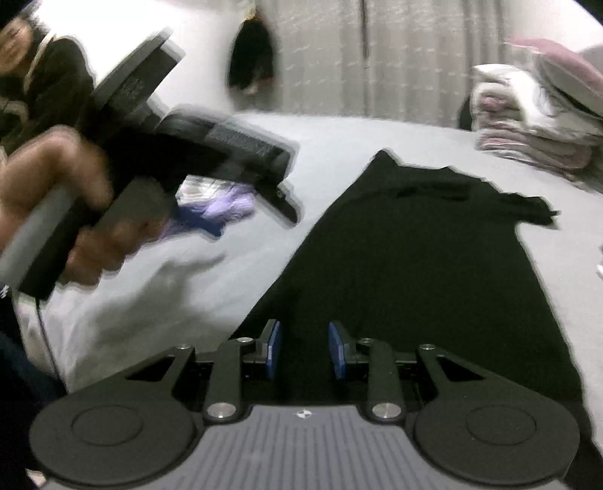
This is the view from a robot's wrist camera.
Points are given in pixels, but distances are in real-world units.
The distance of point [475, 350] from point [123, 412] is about 21.2 cm.
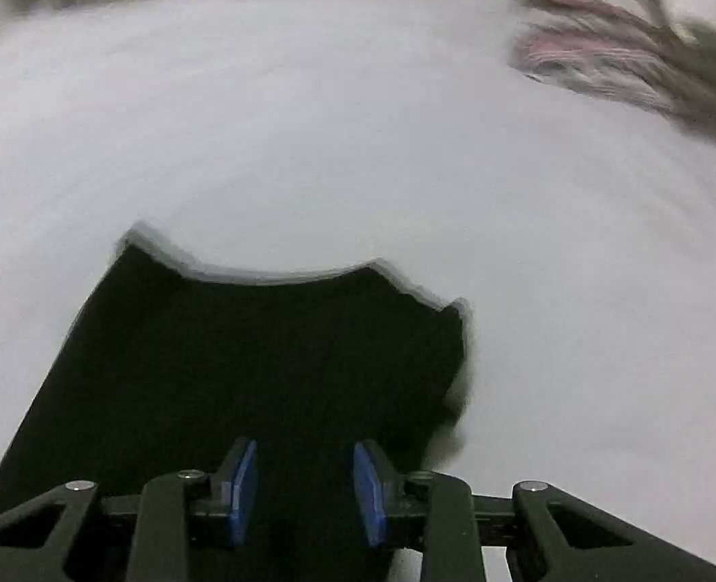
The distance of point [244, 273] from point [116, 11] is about 112.9 cm.
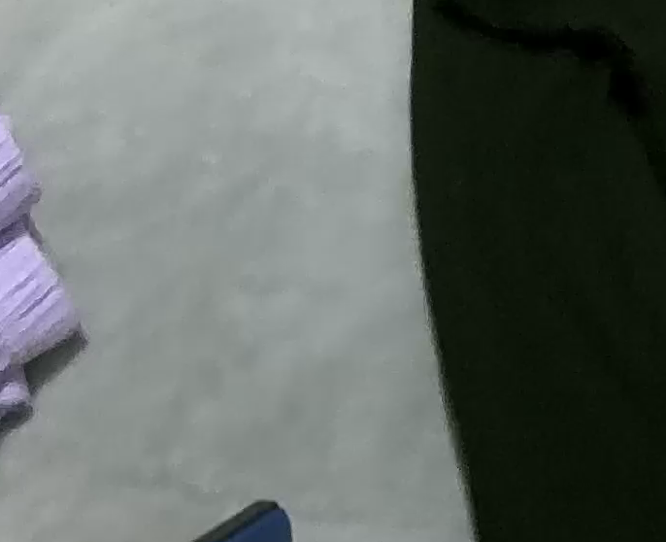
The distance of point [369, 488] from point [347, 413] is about 2.2 cm.
